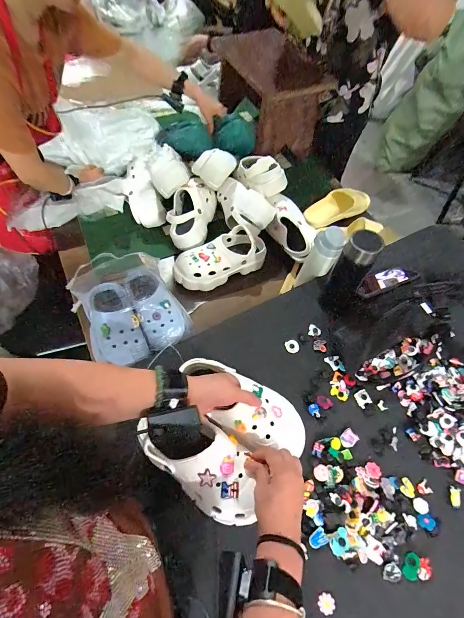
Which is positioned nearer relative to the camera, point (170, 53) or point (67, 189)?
point (67, 189)

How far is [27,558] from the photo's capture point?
7.03 inches

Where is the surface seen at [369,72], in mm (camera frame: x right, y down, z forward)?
(440, -755, 978)

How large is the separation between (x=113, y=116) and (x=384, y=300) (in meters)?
1.110

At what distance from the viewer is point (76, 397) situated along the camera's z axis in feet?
1.149

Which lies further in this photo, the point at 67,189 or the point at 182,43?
the point at 182,43

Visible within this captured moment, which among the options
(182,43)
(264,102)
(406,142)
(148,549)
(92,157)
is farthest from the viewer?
(406,142)

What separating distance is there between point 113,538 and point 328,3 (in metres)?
1.302

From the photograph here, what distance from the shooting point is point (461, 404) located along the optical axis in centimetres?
56.2

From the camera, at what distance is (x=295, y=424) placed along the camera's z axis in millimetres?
507

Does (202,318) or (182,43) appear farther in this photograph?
(182,43)

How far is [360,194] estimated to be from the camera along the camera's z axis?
3.237 feet

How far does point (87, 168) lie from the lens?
0.939 metres

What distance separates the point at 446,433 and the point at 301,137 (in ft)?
3.323

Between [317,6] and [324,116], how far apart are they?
0.281 metres

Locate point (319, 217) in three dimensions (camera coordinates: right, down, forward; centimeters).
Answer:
(28.4, -29.5, 97.5)

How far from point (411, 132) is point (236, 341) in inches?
81.44

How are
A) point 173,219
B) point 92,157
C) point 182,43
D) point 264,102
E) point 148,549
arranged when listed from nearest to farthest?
point 148,549, point 173,219, point 264,102, point 92,157, point 182,43

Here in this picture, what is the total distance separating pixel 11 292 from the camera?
1045mm

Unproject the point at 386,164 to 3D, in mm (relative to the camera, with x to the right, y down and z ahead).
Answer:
(931, -868, 1820)

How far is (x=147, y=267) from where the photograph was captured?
0.756m

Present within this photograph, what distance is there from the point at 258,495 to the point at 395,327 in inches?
17.70

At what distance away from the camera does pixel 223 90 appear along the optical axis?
1121 millimetres
